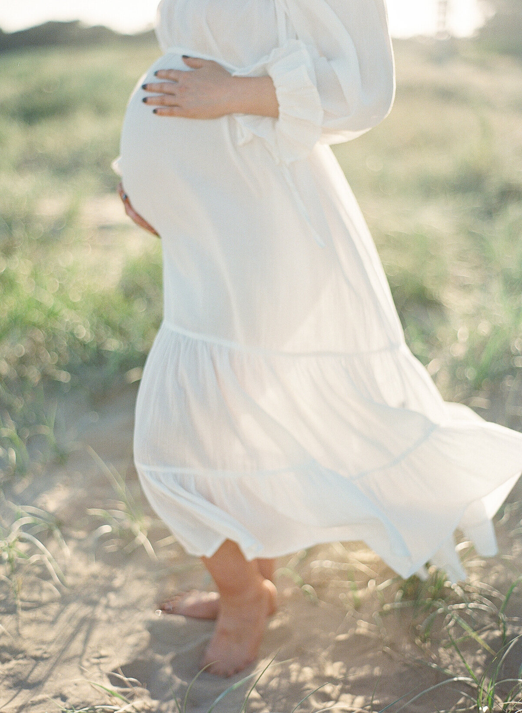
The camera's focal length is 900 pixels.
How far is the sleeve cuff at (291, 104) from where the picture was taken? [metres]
1.746 m

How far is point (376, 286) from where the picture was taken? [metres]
1.977 m

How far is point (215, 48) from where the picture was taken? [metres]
1.828 m

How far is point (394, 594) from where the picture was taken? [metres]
2.245 m

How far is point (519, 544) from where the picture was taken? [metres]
2.347 m

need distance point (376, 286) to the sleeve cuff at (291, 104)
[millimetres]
452 mm

